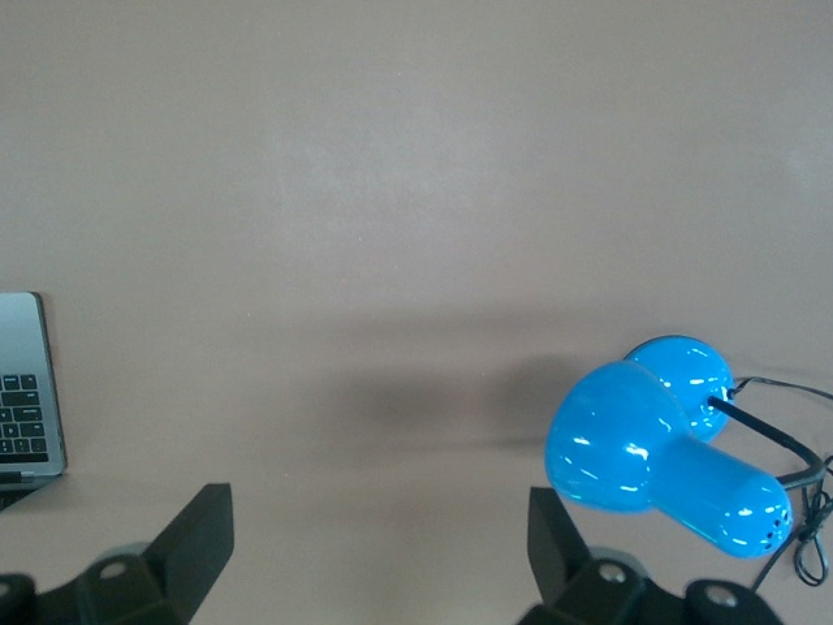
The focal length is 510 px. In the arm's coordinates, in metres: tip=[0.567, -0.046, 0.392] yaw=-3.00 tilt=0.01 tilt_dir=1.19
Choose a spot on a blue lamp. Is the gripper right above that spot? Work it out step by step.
Blue lamp: at (664, 448)
Spot straight below the gripper: (408, 323)
Gap right in the picture ~ 0.169 m
Gap up in the picture ~ -0.049 m
Picture right, in the arm's axes = (cos(yaw), sin(yaw)) = (cos(-3.00), sin(-3.00)) = (-0.990, -0.141)
Picture up, in the arm's axes = (-sin(yaw), cos(yaw)) = (0.141, -0.990)
Move = gap right * picture right + gap up * picture up = 0.169 * (-0.990, -0.141) + (-0.049) * (0.141, -0.990) = (-0.174, 0.025) m
New position = tip + move = (0.567, -0.046) + (-0.174, 0.025) = (0.393, -0.021) m
Length of the move = sqrt((-0.174)**2 + 0.025**2) = 0.176 m
Lined up (within 0.02 m)? 0.176 >= 0.02, so no
